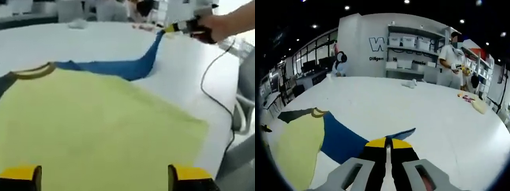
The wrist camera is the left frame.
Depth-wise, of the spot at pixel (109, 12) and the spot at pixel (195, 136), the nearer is the spot at pixel (195, 136).
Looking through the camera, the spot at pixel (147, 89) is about 17 in away.
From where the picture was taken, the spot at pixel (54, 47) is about 23 in away.
